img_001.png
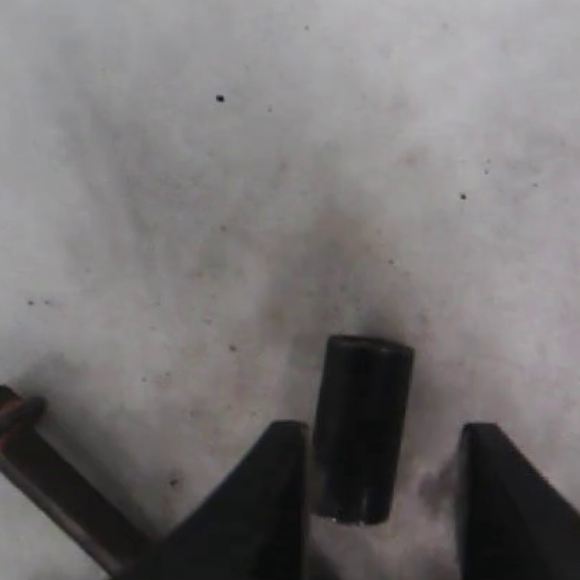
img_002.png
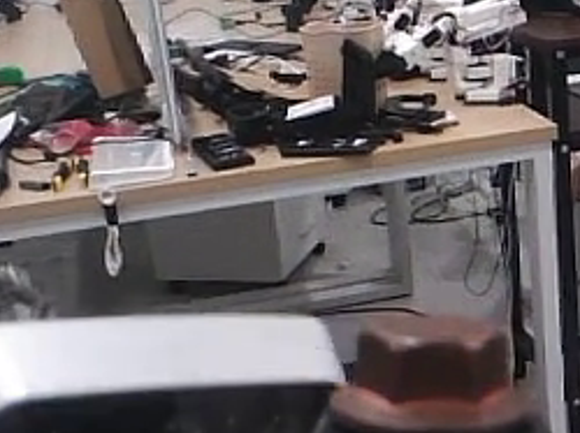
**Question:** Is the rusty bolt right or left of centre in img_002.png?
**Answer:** right

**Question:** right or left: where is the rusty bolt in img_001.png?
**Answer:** left

